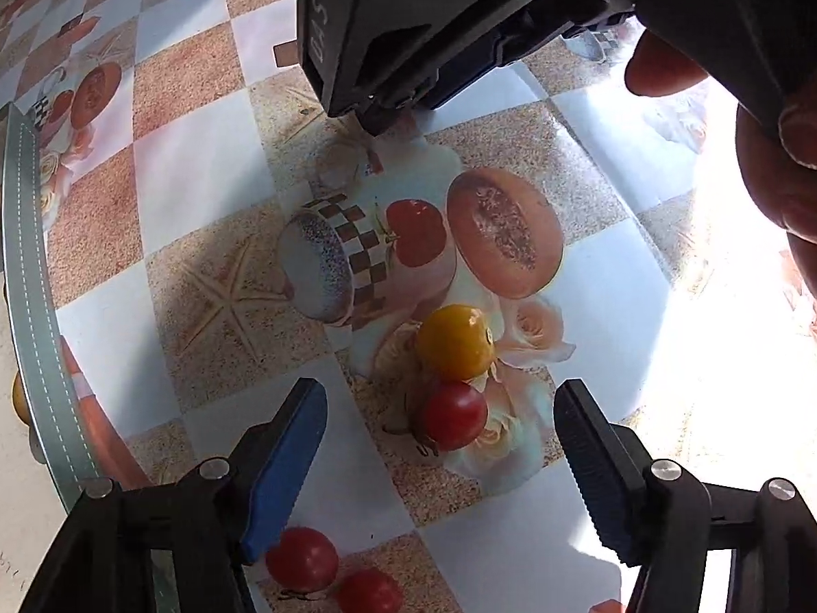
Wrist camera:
Length of the straight line joining the yellow tomato at pixel 455,342 and the red tomato at pixel 452,414 (centimeters)? Answer: 2.1 centimeters.
Quick check: the yellow tomato at pixel 455,342 wider than 1 centimeter? Yes or no? Answer: Yes.
